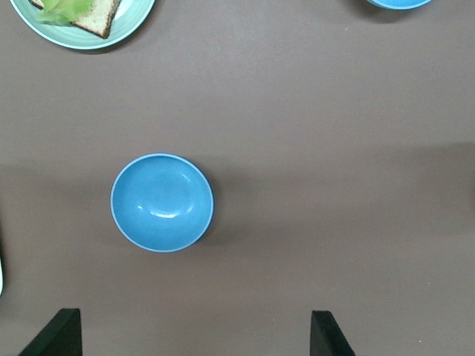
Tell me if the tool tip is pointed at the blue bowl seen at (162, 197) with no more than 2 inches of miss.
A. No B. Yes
A. No
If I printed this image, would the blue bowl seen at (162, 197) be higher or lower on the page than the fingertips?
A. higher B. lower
A. higher
